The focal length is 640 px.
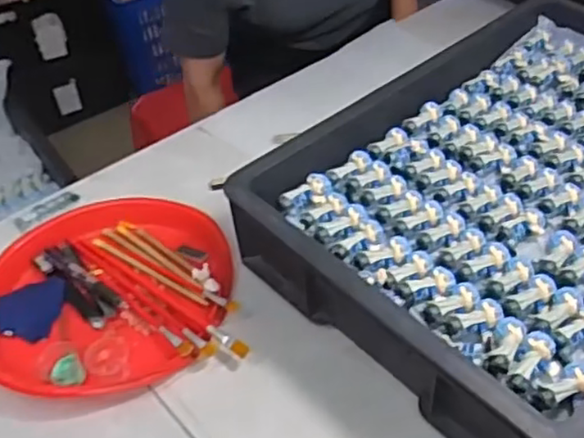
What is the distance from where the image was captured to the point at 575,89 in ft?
2.512

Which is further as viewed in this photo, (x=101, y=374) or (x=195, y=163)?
(x=195, y=163)

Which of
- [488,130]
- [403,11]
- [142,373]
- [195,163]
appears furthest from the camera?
[403,11]

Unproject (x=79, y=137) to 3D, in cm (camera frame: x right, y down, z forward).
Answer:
(-63.7, -25.3, 207.4)

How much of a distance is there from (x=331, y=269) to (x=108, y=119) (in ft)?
5.568

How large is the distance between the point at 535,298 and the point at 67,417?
0.439m

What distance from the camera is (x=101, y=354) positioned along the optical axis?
2.164 feet

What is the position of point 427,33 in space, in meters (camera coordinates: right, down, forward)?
(0.222, -0.301, 1.009)

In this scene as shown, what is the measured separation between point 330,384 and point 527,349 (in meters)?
0.194

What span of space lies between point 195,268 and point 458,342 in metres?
0.303

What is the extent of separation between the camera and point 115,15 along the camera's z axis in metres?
1.971

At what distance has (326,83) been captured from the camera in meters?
0.935

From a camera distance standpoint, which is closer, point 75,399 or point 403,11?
point 75,399

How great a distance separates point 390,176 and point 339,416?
25.7 cm

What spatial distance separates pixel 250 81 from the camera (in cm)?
129.8

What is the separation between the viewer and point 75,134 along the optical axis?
2.094 m

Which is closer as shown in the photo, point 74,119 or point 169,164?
point 169,164

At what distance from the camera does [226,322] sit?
0.672 m

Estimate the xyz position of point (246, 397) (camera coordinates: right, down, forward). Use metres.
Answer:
(-0.039, 0.168, 0.616)

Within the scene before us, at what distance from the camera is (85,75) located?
206.1cm

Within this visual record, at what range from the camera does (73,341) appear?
2.190 ft

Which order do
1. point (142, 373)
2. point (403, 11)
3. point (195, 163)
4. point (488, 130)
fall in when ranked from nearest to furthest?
point (142, 373)
point (488, 130)
point (195, 163)
point (403, 11)

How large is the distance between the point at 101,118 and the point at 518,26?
1570 millimetres
